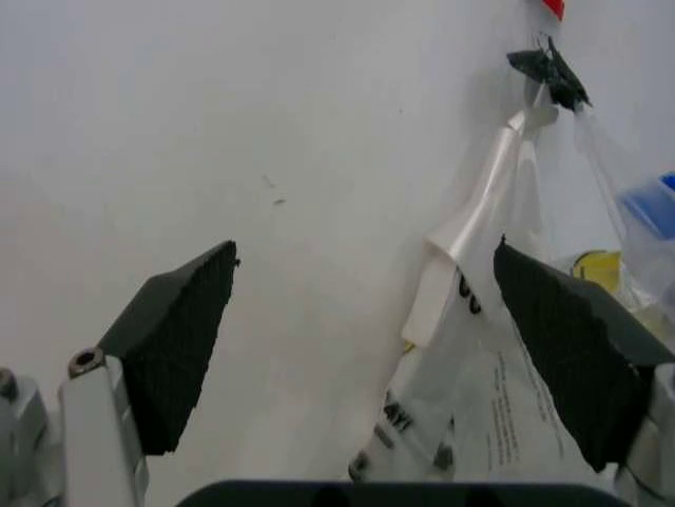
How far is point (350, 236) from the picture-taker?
0.40 meters

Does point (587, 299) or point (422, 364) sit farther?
point (422, 364)

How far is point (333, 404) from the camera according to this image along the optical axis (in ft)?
1.44

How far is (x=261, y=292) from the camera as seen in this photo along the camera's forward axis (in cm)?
39.1

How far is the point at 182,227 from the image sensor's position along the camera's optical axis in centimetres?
35.8

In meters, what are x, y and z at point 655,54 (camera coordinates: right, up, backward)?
(0.402, 0.189, -0.428)

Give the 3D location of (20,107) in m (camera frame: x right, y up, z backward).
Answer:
(-0.284, 0.100, -0.305)

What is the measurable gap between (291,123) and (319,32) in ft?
0.24

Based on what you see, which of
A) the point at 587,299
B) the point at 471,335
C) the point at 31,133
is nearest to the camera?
the point at 587,299

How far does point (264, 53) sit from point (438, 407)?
1.166 feet

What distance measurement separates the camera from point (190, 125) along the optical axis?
33.8 centimetres

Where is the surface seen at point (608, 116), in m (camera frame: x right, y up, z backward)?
(0.349, 0.134, -0.434)

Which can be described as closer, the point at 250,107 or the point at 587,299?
the point at 587,299

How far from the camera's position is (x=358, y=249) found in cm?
40.4

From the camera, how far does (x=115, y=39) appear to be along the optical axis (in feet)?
1.01

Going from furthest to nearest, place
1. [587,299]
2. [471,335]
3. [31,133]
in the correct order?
[471,335]
[31,133]
[587,299]

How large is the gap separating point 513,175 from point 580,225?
14.5 centimetres

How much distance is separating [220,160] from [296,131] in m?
0.08

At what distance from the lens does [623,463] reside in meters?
0.08

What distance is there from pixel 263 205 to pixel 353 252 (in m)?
0.11

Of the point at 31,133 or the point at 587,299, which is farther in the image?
the point at 31,133

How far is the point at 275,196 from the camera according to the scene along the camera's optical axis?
371 millimetres

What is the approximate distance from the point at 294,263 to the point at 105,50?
0.23 metres
